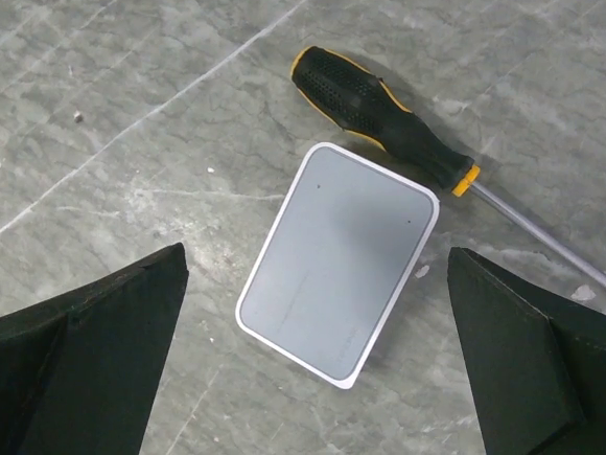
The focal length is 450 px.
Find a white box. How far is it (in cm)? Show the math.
Pixel: (338, 288)
Edges: (287, 356), (381, 167)
Size in pixels = sqrt((381 - 287)^2 + (356 - 167)^2) = 211 px
Real size ≈ 10.3 cm
Depth = focal length * real size / size in pixels = 450 * 10.3 / 211 = 22.0 cm
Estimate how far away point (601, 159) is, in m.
0.21
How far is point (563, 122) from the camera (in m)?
0.21
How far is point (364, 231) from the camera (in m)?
0.21
